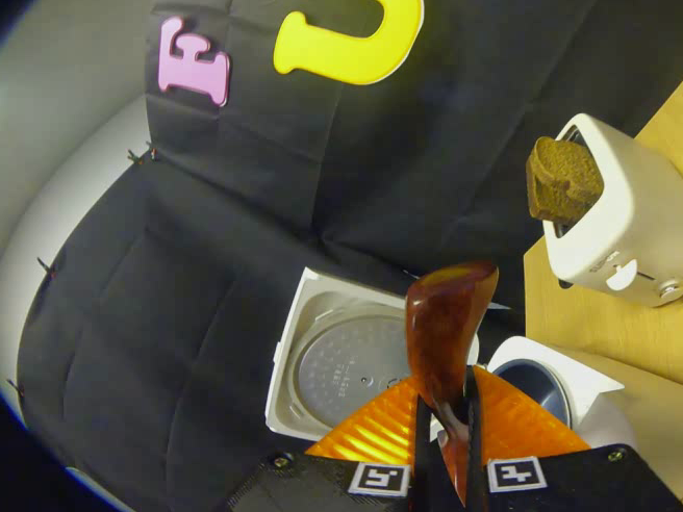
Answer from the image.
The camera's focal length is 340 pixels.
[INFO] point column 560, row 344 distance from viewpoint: 44.8 cm
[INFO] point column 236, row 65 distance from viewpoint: 68.5 cm
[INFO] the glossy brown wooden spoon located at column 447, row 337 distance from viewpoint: 9.4 cm
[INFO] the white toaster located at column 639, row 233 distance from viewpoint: 19.3 cm
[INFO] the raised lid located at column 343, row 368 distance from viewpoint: 37.6 cm
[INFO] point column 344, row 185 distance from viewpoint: 83.2 cm
